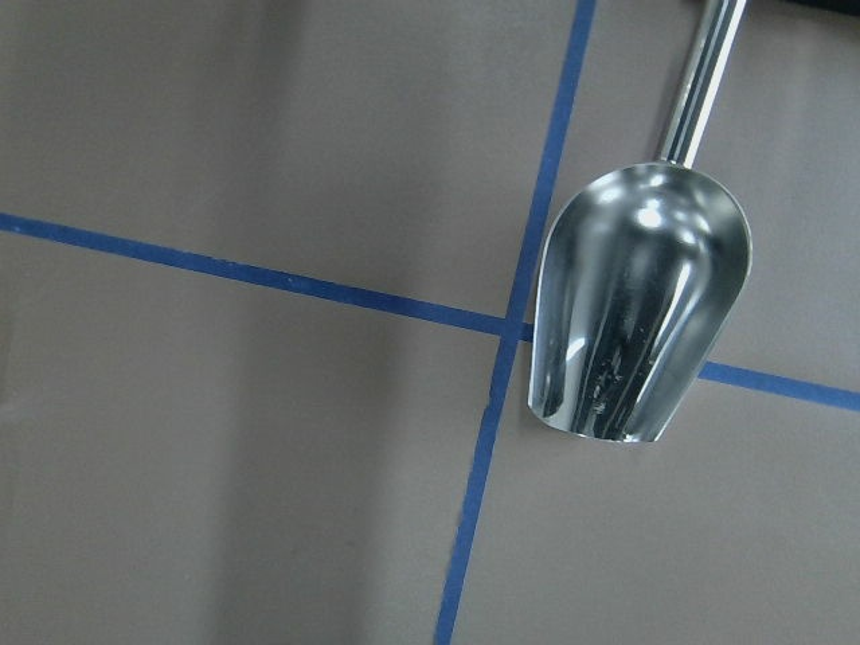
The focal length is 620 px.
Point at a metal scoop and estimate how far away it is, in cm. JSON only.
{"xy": [638, 303], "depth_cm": 31.2}
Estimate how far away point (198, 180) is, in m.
0.350
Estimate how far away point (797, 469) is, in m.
0.342
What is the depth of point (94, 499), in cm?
36.1
